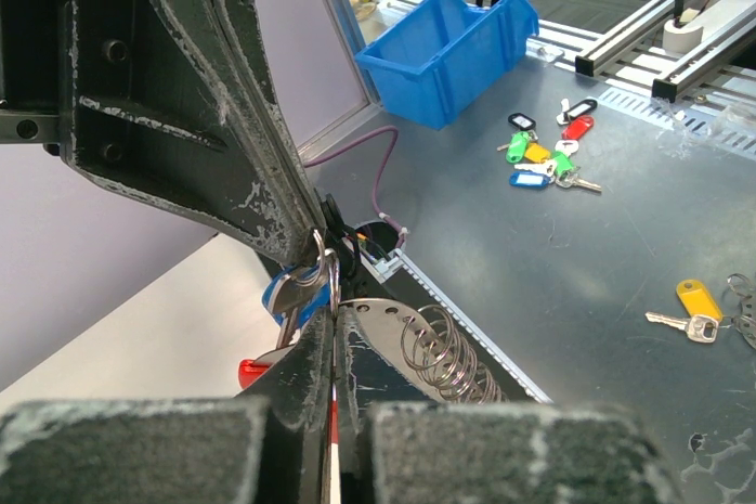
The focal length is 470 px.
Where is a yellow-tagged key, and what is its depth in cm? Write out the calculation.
Location: (693, 293)
Edge pixels: (684, 279), (706, 314)
Size in the image = √((706 - 684)² + (314 - 279)²) = 41 px
Physical size ≈ 3.6 cm
Depth = focal length · physical size / size in the image = 470 · 3.6 / 41 = 41.3 cm
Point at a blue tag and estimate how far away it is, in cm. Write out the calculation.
Location: (524, 179)
Edge pixels: (510, 177), (550, 182)
Size in the image = √((550 - 510)² + (182 - 177)²) = 40 px
Physical size ≈ 4.7 cm
Depth = focal length · physical size / size in the image = 470 · 4.7 / 40 = 55.2 cm
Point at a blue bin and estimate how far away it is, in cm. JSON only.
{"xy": [438, 59], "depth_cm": 63.1}
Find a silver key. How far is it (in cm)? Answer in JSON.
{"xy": [700, 327], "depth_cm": 40.3}
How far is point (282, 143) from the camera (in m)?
0.128
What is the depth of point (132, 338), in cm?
71.6
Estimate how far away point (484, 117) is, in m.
0.693
